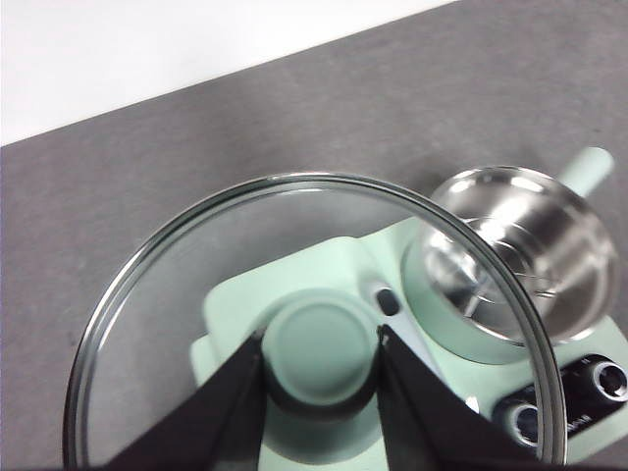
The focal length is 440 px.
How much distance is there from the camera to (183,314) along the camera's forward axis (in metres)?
0.479

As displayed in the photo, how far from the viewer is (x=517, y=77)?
62.3cm

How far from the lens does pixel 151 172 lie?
1.819ft

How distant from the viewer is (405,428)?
0.090 metres

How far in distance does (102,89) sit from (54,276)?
236mm

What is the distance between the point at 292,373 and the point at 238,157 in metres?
0.489

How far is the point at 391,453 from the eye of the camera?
10.4 cm

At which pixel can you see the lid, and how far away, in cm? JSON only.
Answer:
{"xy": [148, 264], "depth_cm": 16.4}

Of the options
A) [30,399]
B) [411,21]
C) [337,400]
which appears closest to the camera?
[337,400]

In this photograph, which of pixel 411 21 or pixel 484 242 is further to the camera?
pixel 411 21

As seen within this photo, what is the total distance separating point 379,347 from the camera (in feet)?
0.354

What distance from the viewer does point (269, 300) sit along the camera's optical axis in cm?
39.7

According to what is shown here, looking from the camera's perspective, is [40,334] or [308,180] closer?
[308,180]

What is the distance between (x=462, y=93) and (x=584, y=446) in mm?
440

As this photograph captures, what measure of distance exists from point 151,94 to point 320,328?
0.578 m

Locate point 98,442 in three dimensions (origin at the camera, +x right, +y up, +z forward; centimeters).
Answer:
(-21.1, -19.6, 42.5)

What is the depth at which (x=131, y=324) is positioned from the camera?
0.470 meters

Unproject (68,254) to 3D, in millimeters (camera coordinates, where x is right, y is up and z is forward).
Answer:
(-285, -21, 505)
